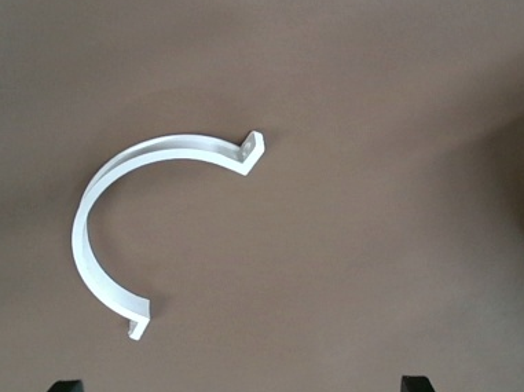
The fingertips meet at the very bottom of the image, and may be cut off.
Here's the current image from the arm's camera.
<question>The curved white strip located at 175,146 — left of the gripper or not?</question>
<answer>Yes</answer>
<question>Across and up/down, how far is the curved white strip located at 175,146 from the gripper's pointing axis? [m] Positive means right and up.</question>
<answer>-0.064, 0.071</answer>
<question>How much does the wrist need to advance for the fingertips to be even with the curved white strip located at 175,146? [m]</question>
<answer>0.220</answer>
